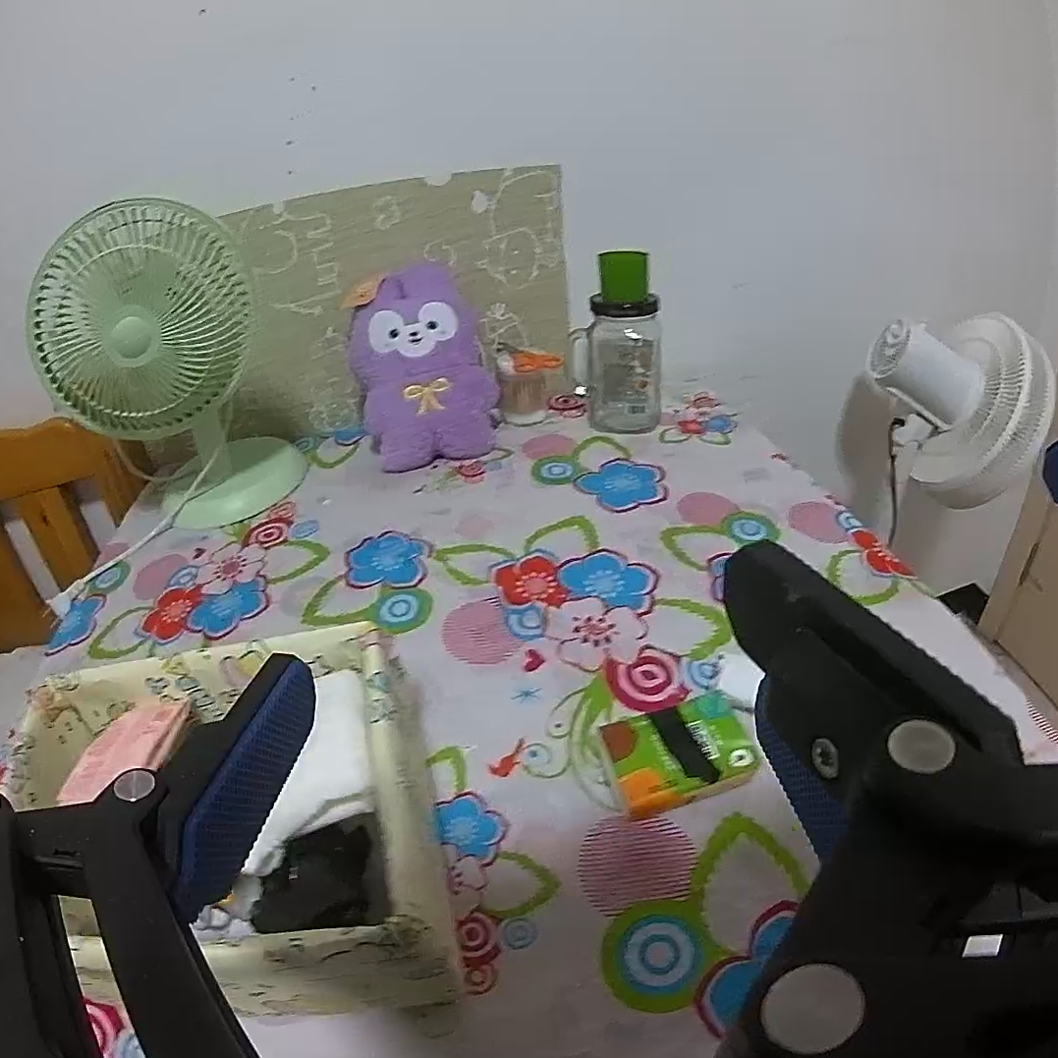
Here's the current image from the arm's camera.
[request] Taking the cream fabric box at <408, 803> as the fixed target, in which direction, right or left, must the white fan at <968, 410> travel within the frame?
[reply] Left
[request] From the camera's point of view, does the purple plush toy need to move closer or farther to get to the green tissue pack?
[reply] Closer
[request] If a person carried the small orange-topped jar to the green desk fan at <142, 331>, would they be moving it farther from the camera or closer to the camera?
[reply] Closer
[request] Toward the small orange-topped jar: must the white fan at <968, 410> shift left or right in the frame?
[reply] Left
[request] If the camera stays put, does the green desk fan at <142, 331> need to go right or left to end up horizontally centred?
[reply] Right
[request] Relative to the green lid, is the green tissue pack farther from or closer to the camera?
[reply] Closer
